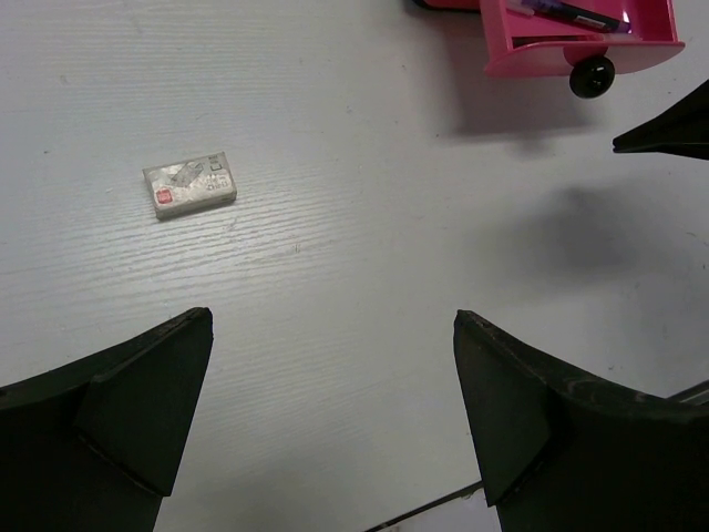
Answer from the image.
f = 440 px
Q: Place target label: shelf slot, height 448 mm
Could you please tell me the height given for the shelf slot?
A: 448 mm
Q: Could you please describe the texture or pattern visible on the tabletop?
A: It has a fine, streaky wood-grain pattern.
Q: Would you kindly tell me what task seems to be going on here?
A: Possibly putting an eraser-like block in a drawer
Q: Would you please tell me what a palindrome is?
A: A palindrome is a word or phrase that reads the same forwards and backwards, such as "level".
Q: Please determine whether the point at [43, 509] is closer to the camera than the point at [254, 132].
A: Yes.
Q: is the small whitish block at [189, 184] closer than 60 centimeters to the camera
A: Yes.
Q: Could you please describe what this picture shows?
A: A camera by a dark gripper looks down on a pale, wood-grained surface with a small greyish-white block on it, an open pink drawer holding a pen at the top, and a dark pointed object at the right edge.
